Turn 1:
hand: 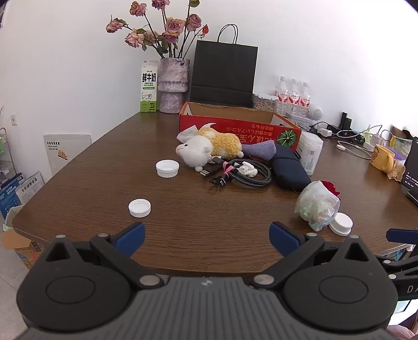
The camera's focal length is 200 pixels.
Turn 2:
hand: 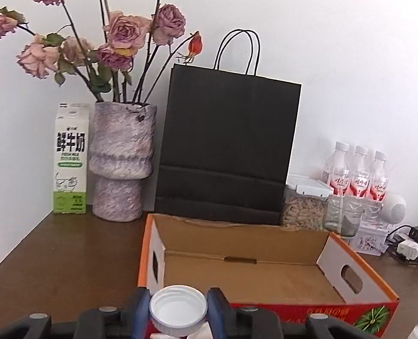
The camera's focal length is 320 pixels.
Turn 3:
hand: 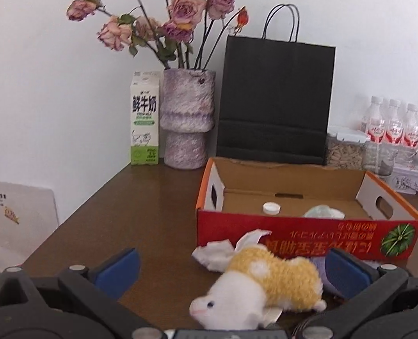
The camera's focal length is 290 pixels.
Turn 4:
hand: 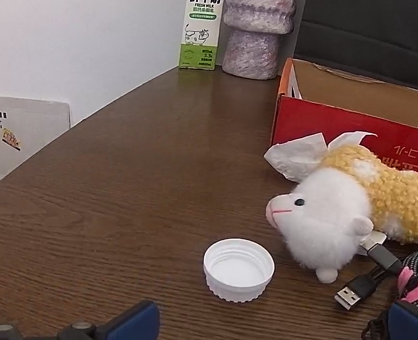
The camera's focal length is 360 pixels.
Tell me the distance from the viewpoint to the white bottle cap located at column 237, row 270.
~0.197 m.
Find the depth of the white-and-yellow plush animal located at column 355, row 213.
~0.203 m.
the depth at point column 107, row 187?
~0.294 m.
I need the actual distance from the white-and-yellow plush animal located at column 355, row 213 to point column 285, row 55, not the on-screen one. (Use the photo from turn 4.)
~0.544 m.
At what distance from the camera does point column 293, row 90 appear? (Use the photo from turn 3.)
~0.619 m.
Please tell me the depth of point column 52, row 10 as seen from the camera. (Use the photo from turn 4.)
~0.830 m.
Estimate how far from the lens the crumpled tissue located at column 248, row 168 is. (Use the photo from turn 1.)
~0.354 m.
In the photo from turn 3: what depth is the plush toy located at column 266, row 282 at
~0.261 m.
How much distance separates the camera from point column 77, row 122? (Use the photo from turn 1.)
~0.907 m.
